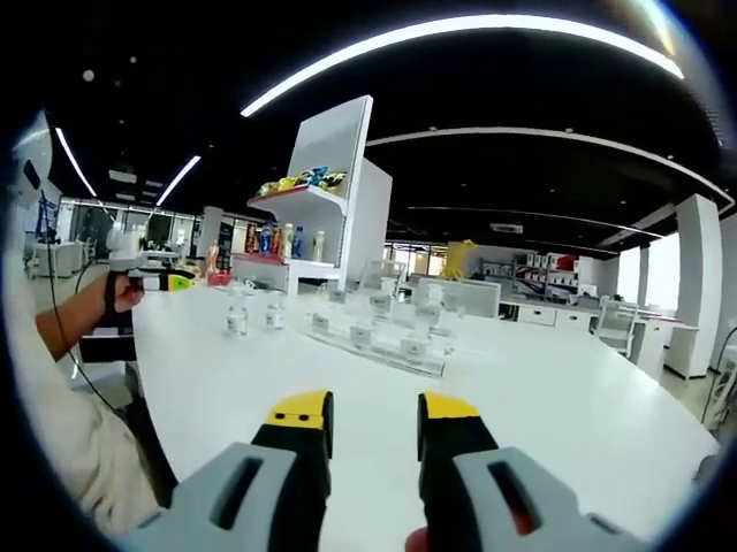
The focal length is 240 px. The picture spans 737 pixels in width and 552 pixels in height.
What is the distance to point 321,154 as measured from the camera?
4.910 ft

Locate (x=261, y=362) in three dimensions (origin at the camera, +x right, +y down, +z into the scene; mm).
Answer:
(-189, 141, 348)

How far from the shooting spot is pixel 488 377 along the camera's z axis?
0.39 m

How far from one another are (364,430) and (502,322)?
38.78 inches

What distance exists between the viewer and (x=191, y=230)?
200.51 inches

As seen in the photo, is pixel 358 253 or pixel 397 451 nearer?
pixel 397 451

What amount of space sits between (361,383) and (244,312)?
0.954 feet

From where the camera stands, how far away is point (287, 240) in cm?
114.4

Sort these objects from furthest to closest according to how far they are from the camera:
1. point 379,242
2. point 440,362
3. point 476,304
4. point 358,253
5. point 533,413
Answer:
point 379,242 → point 358,253 → point 476,304 → point 440,362 → point 533,413

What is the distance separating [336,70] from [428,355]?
281.3 centimetres

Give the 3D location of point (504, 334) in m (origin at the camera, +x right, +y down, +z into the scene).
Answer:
(0.455, 0.207, 0.774)

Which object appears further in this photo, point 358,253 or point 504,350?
point 358,253

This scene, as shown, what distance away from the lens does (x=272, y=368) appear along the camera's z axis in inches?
13.30

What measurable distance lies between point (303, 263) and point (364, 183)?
106.16 inches

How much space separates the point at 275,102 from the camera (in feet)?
7.73

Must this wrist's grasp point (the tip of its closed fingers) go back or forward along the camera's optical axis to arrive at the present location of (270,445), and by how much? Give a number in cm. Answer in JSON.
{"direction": "back", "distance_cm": 6.7}

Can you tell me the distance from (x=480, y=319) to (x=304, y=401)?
110.0 centimetres

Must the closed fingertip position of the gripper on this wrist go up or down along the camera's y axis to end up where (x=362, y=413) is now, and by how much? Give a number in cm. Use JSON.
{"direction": "down", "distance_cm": 10.9}

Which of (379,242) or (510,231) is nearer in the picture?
(379,242)

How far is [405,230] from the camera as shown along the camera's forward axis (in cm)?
568.9

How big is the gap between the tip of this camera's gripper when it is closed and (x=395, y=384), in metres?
0.25

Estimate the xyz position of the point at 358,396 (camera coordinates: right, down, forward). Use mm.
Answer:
(-26, 163, 302)

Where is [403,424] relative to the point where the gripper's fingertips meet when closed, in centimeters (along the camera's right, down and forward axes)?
(1.8, 11.6, 11.5)

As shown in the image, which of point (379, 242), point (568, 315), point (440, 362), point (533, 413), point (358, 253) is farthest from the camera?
point (379, 242)

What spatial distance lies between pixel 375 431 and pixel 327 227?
4.188 feet

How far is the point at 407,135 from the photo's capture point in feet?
9.30

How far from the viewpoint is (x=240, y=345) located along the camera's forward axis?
39.7 cm
